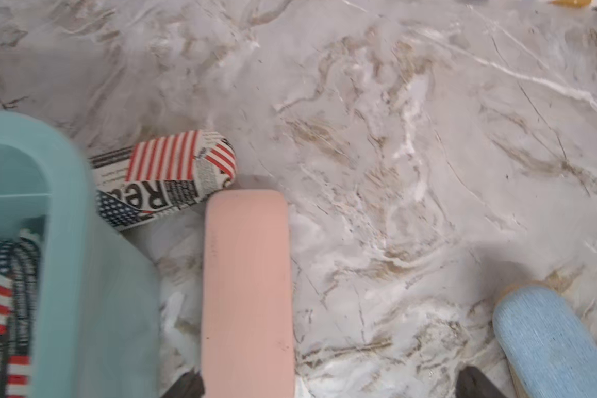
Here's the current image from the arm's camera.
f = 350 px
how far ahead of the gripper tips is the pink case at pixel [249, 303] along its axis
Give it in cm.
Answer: Approximately 13.6cm.
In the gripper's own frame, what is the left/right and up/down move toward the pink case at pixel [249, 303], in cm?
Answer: 5.9cm left, then 10.2cm down.
